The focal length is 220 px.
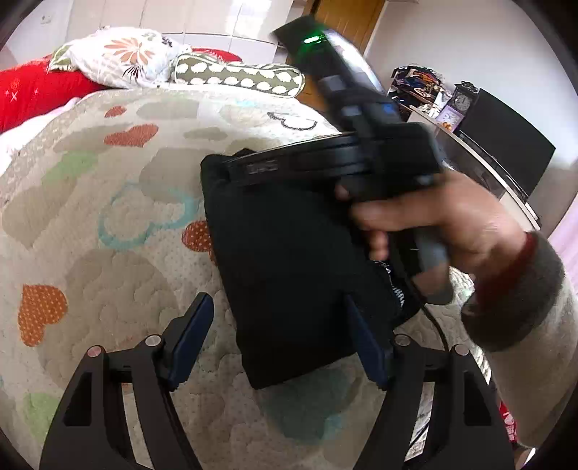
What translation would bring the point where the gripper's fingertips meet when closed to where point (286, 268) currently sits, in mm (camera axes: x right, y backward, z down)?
(6, -13, -14)

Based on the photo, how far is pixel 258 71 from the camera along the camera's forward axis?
1.761ft

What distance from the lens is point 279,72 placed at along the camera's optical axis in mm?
545

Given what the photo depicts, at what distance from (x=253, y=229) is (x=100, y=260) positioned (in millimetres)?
127

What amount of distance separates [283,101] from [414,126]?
58.9 centimetres

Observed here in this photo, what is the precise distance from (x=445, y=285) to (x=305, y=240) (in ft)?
0.363

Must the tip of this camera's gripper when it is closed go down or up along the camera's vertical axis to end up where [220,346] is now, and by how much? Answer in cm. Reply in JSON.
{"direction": "down", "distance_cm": 3.5}

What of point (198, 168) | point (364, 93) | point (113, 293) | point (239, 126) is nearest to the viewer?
point (364, 93)

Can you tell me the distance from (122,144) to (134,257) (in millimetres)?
211

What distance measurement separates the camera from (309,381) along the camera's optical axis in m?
0.121

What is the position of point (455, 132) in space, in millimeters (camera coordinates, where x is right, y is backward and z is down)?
(1380, -1176, -805)

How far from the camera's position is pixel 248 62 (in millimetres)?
1580

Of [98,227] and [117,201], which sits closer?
[98,227]

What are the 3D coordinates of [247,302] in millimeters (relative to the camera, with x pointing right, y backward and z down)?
(-19, -135, 41)

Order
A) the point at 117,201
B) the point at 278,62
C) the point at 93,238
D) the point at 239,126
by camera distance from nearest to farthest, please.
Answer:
the point at 93,238 → the point at 117,201 → the point at 239,126 → the point at 278,62

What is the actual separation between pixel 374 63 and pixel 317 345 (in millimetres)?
3179

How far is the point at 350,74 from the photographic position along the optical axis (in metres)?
0.089

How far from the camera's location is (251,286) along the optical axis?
14.0 cm

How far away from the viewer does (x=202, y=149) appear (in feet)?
0.890

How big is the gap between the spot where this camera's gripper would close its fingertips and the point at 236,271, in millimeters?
34

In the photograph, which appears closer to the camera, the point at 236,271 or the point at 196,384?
the point at 196,384

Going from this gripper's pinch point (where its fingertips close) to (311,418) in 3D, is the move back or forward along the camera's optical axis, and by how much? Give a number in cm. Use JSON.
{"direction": "back", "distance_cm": 2.8}

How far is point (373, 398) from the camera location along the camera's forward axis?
4.62 inches

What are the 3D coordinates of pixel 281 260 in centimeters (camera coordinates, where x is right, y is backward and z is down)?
(0.2, -14.8, 1.6)

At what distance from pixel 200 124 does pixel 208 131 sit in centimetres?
3.3

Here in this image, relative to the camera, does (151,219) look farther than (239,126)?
No

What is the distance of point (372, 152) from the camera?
0.305 ft
